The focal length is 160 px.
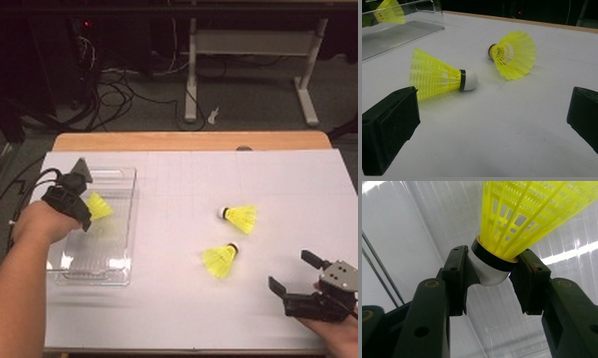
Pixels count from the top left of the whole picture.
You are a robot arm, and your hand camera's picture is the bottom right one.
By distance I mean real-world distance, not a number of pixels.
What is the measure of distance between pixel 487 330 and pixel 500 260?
9.5cm

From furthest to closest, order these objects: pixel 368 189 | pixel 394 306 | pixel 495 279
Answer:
pixel 394 306, pixel 368 189, pixel 495 279

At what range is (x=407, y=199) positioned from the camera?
0.399 feet

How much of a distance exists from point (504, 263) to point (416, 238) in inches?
3.10

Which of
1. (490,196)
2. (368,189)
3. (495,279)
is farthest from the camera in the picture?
(368,189)

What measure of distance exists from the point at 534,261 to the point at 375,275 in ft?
0.43

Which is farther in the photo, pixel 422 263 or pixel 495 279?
pixel 422 263

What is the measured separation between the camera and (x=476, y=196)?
0.401 feet

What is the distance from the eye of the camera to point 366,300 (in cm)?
14.5

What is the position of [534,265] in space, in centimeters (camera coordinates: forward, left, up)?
(8.5, -2.9, 0.2)

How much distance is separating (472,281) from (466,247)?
1.17 inches

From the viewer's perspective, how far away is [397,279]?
0.460 ft

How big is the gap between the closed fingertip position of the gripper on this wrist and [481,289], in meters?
0.04

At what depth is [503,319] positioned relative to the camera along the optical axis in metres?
0.16

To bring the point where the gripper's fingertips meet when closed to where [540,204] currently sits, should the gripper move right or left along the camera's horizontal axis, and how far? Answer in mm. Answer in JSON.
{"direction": "right", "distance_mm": 20}

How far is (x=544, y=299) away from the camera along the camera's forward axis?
82 mm

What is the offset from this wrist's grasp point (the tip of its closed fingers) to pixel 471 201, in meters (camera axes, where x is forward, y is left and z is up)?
(0.016, 0.012, 0.048)

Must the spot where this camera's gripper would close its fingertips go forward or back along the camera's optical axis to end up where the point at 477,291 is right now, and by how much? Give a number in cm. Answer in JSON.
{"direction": "forward", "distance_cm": 3.8}

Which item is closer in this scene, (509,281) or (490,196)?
(490,196)

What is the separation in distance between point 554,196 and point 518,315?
0.12m

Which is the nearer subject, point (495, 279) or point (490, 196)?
point (490, 196)

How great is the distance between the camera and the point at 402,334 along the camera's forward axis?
0.05 metres

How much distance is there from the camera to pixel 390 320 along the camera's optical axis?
0.210 feet

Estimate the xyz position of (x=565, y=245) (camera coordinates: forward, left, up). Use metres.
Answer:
(0.136, -0.073, 0.021)

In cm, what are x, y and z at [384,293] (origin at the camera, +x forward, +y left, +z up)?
(14.4, 8.6, -2.2)

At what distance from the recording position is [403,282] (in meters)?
0.14

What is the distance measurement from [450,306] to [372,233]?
0.319 feet
